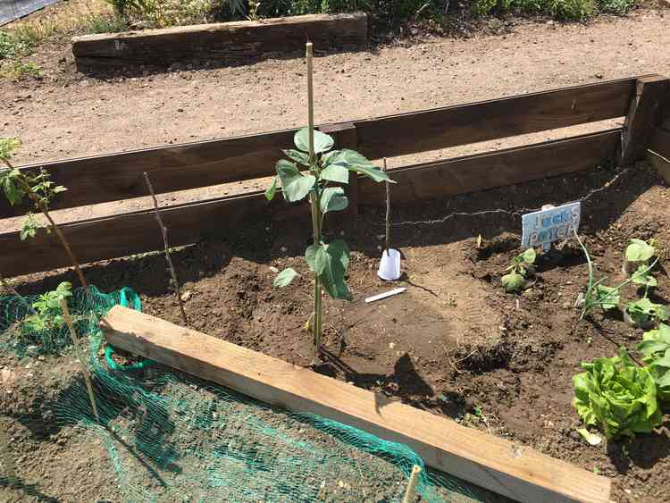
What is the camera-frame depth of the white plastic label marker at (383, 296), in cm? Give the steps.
Opposite edges: (364, 302), (407, 288)
Physical span across the line of sight ~ 24.4 cm
Apparent span = sqrt((407 - 364)**2 + (302 - 288)**2) = 45 px
Focal length ~ 540 px
Depth = focal length * physical span / apparent span = 540 * 24.4 / 45 = 292.8 cm
